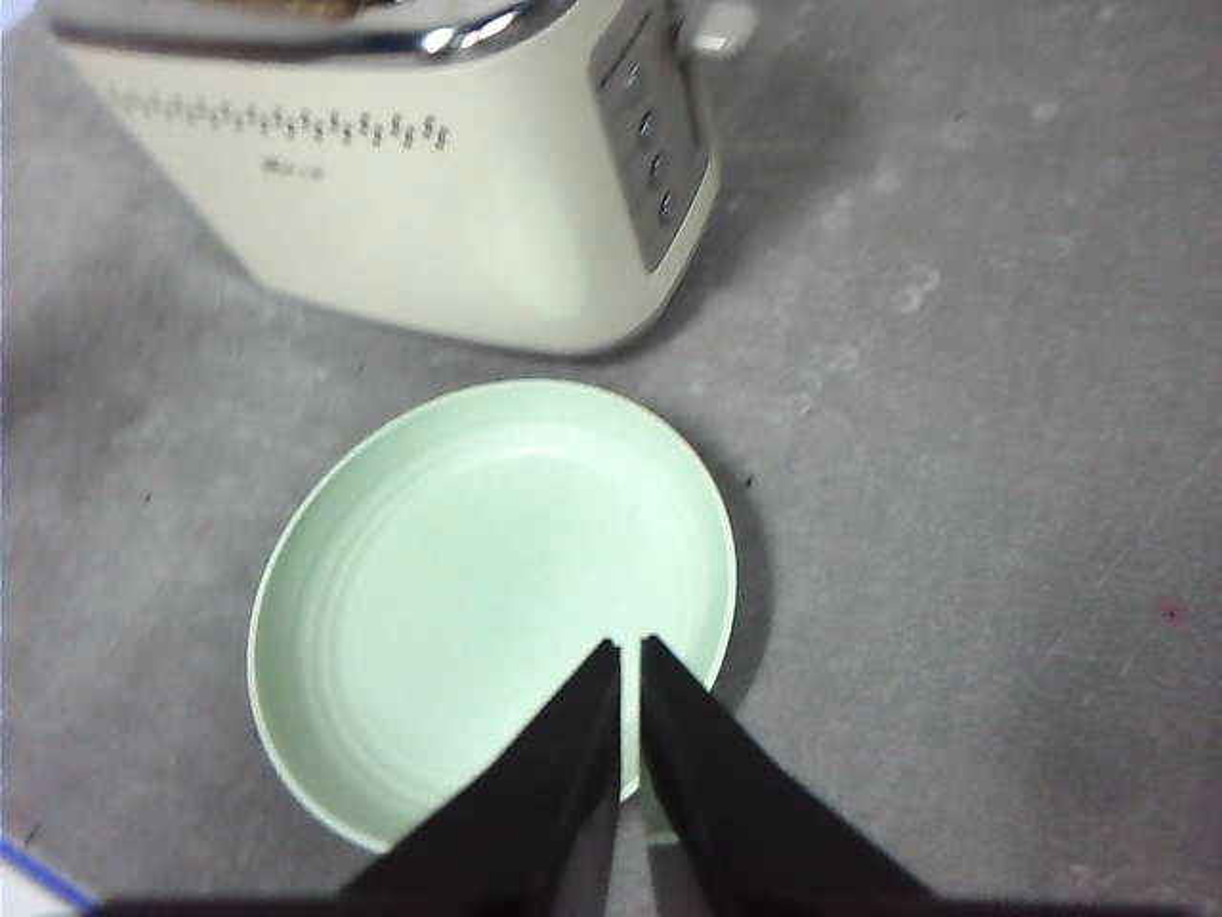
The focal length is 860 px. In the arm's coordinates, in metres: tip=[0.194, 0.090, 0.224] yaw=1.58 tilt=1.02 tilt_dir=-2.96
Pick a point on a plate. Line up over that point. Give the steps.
Plate: at (527, 520)
Going straight down, the gripper lands at: (786, 900)
Error right in the image ≈ -0.096 m
Error up in the image ≈ 0.150 m
Image right, in the arm's axes = (cos(yaw), sin(yaw)) = (cos(1.58), sin(1.58)) = (-0.009, 1.000)
Image up, in the arm's axes = (-sin(yaw), cos(yaw)) = (-1.000, -0.009)
Move = error right · image right + error up · image up = -0.096 · (-0.009, 1.000) + 0.150 · (-1.000, -0.009) = (-0.149, -0.097) m
Target = tip + move = (0.194, 0.090) + (-0.149, -0.097) = (0.045, -0.007) m
Distance to move = √((-0.149)² + (-0.097)²) = 0.178 m
Lined up before the move (within 0.02 m)? 0.178 ≥ 0.02, so no
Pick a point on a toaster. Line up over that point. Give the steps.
Toaster: at (482, 170)
Going straight down, the gripper lands at: (786, 900)
Error right in the image ≈ -0.072 m
Error up in the image ≈ 0.218 m
Image right, in the arm's axes = (cos(yaw), sin(yaw)) = (cos(1.58), sin(1.58)) = (-0.009, 1.000)
Image up, in the arm's axes = (-sin(yaw), cos(yaw)) = (-1.000, -0.009)
Move = error right · image right + error up · image up = -0.072 · (-0.009, 1.000) + 0.218 · (-1.000, -0.009) = (-0.217, -0.074) m
Target = tip + move = (0.194, 0.090) + (-0.217, -0.074) = (-0.023, 0.016) m
Distance to move = √((-0.217)² + (-0.074)²) = 0.229 m
Lined up before the move (within 0.02 m)? 0.229 ≥ 0.02, so no
